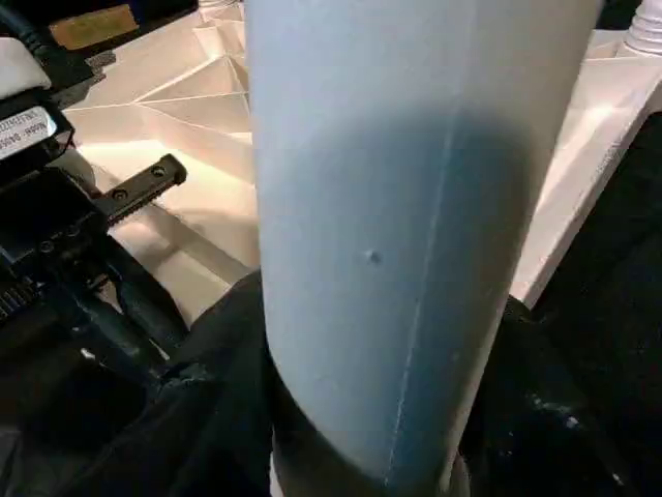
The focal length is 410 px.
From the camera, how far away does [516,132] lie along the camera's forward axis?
44 mm

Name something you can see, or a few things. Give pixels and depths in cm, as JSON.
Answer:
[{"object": "leg", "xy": [414, 206], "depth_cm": 4.7}]

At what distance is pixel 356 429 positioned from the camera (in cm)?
6.5

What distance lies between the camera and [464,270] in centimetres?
5.2

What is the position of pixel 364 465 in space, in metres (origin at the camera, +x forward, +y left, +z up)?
(0.069, -0.006, -0.037)

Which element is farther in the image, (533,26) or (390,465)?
(390,465)

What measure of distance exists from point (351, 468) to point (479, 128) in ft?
0.193

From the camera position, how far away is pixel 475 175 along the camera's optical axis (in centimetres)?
4.6

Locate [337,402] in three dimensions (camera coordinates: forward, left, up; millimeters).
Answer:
(64, -1, -24)

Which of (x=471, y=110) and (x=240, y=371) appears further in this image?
(x=240, y=371)

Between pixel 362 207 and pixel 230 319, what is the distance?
37 millimetres

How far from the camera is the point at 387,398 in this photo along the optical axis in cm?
6.1

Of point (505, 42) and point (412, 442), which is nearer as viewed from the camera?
point (505, 42)

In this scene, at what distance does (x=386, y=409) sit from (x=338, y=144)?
0.134ft

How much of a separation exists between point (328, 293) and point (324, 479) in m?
0.041

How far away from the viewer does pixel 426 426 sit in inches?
2.56

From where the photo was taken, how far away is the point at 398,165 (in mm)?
45

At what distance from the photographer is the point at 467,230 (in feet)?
0.161
